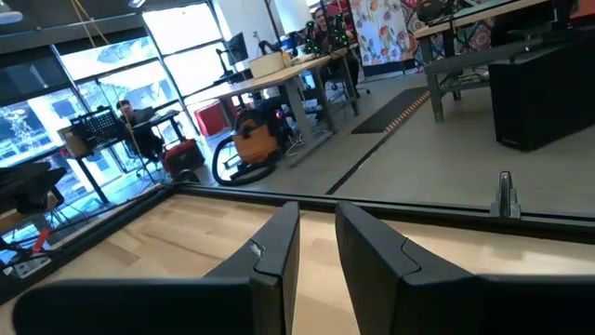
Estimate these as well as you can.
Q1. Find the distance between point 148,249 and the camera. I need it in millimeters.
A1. 540

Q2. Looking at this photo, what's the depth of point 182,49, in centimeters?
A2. 475.4

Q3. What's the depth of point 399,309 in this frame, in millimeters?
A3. 61

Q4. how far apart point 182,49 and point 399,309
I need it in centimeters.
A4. 536.8

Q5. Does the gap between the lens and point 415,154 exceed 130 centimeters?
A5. yes

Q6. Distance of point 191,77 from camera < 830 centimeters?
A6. yes

